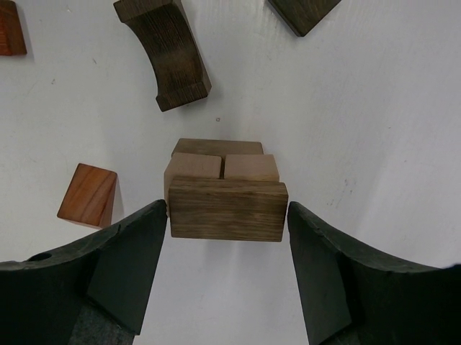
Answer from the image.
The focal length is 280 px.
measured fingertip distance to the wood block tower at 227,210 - 0.7 cm
